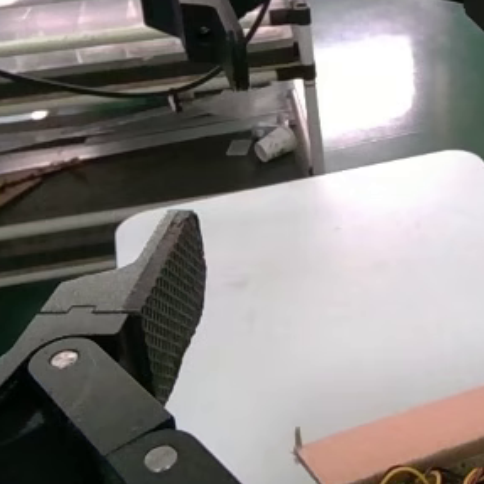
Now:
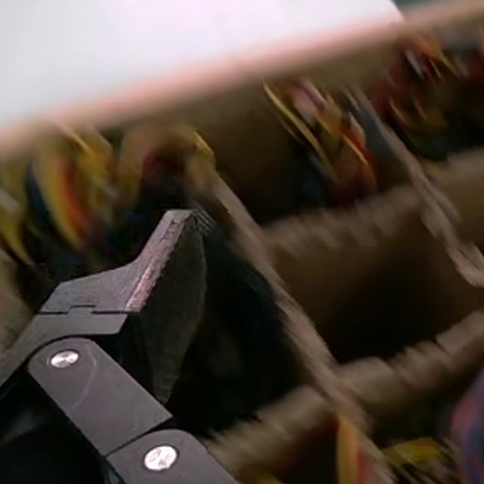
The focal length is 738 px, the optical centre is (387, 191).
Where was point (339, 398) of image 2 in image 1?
out of view
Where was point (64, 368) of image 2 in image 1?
on the gripper
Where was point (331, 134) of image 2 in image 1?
out of view
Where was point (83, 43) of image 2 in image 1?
[336, 337]
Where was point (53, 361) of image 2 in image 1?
on the gripper
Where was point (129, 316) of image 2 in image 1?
on the gripper
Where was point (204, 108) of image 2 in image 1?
out of view
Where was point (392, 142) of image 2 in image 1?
out of view
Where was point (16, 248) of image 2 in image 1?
out of view
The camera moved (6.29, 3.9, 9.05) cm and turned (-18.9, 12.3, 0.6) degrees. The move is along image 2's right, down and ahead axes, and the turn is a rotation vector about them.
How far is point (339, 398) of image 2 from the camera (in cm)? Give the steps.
Same point in image 1: out of view, so can't triangulate
Depth: about 28.3 cm
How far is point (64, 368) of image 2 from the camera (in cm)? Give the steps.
Same point in image 1: it moves with the camera, so can't triangulate
Depth: about 9.9 cm
